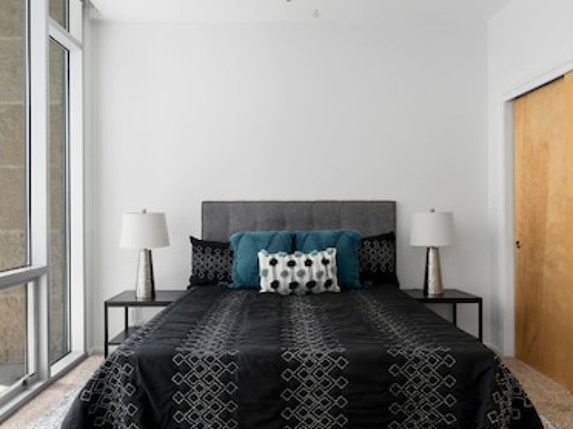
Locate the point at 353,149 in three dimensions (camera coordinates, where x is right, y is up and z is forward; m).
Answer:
(0.54, 0.52, 4.26)

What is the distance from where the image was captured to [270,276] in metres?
3.50

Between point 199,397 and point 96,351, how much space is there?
2493 mm

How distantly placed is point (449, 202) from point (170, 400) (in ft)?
9.82

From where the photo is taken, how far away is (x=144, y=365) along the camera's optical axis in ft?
6.72

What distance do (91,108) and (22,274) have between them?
1.59 metres

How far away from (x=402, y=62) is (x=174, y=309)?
107 inches

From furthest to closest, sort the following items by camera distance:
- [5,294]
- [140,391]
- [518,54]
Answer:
[518,54] → [5,294] → [140,391]

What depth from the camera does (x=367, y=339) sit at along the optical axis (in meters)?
2.26

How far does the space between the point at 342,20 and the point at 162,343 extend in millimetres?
3052

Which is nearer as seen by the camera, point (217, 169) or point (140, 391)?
point (140, 391)

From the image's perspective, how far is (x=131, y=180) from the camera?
421 cm

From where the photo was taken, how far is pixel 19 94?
3.25 m

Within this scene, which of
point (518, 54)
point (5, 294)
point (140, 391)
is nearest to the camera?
point (140, 391)

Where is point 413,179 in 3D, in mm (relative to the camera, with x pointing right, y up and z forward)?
(1026, 287, 4289)

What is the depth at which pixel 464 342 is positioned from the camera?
218 cm

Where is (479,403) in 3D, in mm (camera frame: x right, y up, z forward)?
(738, -723, 2030)

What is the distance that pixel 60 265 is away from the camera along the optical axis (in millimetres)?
3908

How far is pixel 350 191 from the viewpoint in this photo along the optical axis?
14.0ft

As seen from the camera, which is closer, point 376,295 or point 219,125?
point 376,295

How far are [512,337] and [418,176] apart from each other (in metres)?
1.44

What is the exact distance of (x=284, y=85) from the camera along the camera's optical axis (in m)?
4.24
